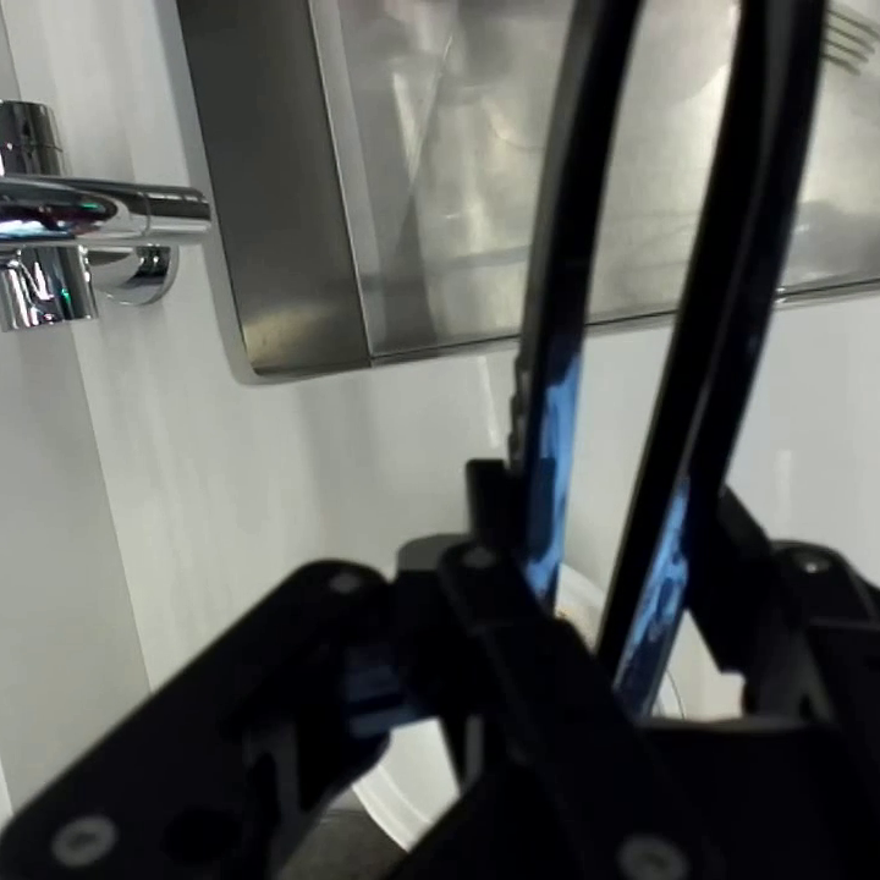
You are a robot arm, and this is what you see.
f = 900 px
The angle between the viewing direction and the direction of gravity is 24 deg.
